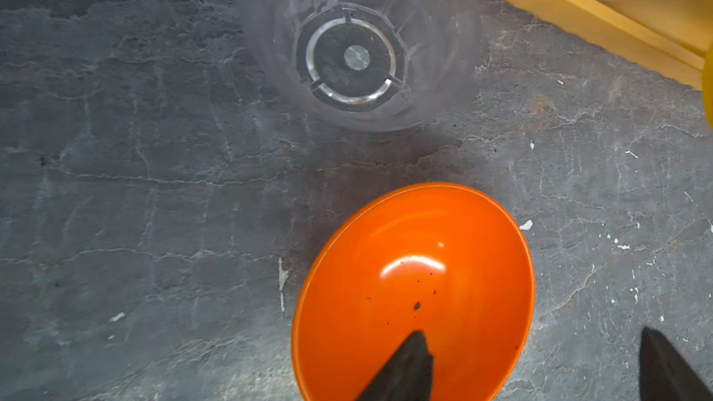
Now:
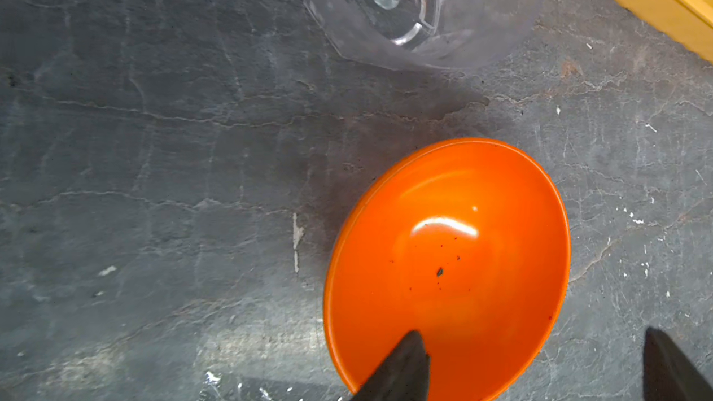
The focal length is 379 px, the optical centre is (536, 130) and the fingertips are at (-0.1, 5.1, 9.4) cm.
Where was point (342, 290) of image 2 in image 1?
[310, 328]
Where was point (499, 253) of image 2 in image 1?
[470, 286]
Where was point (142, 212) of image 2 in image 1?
[147, 264]
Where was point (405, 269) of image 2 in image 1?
[382, 305]
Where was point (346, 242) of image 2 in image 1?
[311, 284]
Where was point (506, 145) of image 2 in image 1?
[462, 187]
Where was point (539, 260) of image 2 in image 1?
[503, 291]
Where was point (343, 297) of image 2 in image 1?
[311, 335]
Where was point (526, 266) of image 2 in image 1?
[496, 297]
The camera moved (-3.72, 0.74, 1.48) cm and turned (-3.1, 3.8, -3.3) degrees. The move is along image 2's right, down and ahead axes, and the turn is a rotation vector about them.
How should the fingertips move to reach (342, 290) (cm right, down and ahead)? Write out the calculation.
In image 1: (310, 328)
Lens distortion: small
Corrected for the turn = (310, 328) rotated by (3.1, -3.8, 3.3) degrees = (270, 296)
Shift in x = 270 - 342 = -72 px
Pixels from centre = 270 - 536 = -266 px
Depth = (focal length * move right - pixels from centre * move ahead) / shift = (379 * (-3.72) - (-266) * 1.48) / (-72) = (-1409.88 - (-393.68)) / (-72) = -1016.2 / (-72) = 14.1 cm
Right of the camera ≈ -7.2 cm
Down from the camera ≈ 5.6 cm
From the fingertips = (right, down, depth) - fingertips = (-7.2, 5.6, 14.1) - (-0.1, 5.1, 9.4) = (-7.1, 0.5, 4.7) cm
If I closed now, would that point be between the fingertips? no
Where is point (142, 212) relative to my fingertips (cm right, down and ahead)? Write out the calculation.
In image 1: (147, 264)
Lens distortion: small
Corrected for the turn = (147, 264) rotated by (3.1, -3.8, 3.3) degrees = (92, 226)
Shift in x = 92 - 142 = -50 px
Pixels from centre = 92 - 536 = -444 px
Depth = (focal length * move right - pixels from centre * move ahead) / shift = (379 * (-3.72) - (-444) * 1.48) / (-50) = (-1409.88 - (-657.12)) / (-50) = -752.76 / (-50) = 15.1 cm
Right of the camera ≈ -15.8 cm
Down from the camera ≈ 3.1 cm
From the fingertips = (right, down, depth) - fingertips = (-15.8, 3.1, 15.1) - (-0.1, 5.1, 9.4) = (-15.7, -2.0, 5.7) cm
If I closed now, would that point be between the fingertips? no
